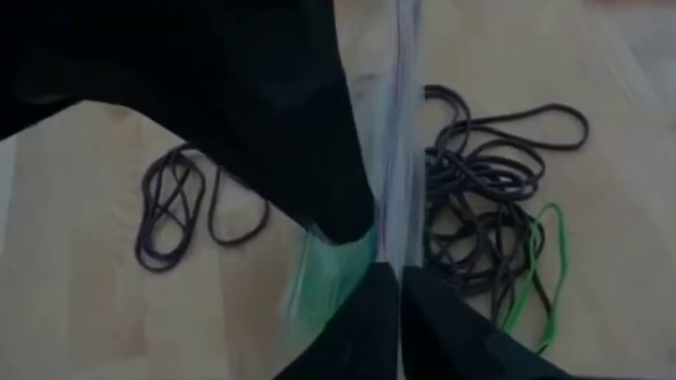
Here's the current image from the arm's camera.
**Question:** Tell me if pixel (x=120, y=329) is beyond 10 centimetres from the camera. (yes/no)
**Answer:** yes

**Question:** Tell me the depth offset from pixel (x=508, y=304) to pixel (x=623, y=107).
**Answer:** 4.1 centimetres

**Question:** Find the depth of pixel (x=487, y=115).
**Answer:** 27.4 centimetres

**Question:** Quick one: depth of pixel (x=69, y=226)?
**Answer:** 27.9 centimetres

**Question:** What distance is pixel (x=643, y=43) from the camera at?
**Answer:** 28.2 centimetres

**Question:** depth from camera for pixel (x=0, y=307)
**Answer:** 26.1 centimetres

